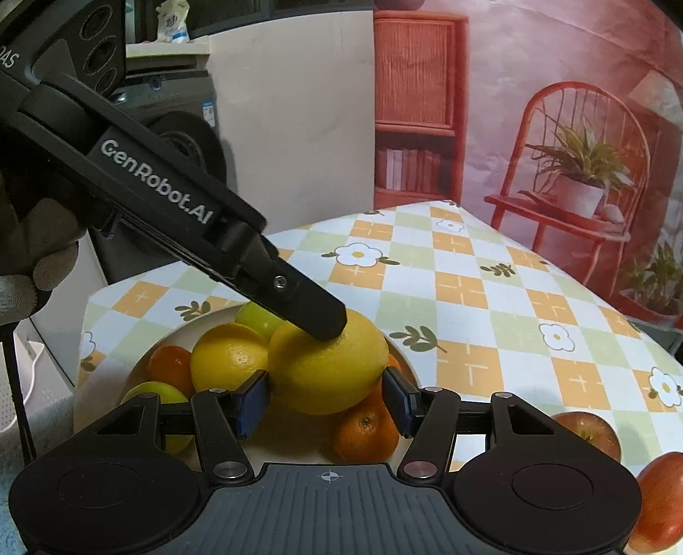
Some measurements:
Checking: how far is the large yellow citrus seen at [328, 369] from my camera right now, in millimetres? Answer in a sentence.
=> It's 121 millimeters away.
How far away does the plate seen at [283, 438] sit from the point where this was shot, in millimetres? Answer in a sentence.
=> It's about 178 millimeters away.
Can you tell how far the washing machine seen at [177, 123] is from the camera, in millimetres? Answer in a sentence.
=> Its depth is about 840 millimeters.
Can you tell me which is farther away, the surface at [463, 214] or the surface at [270, 379]? Answer in a sentence.
=> The surface at [463, 214] is the farther one.
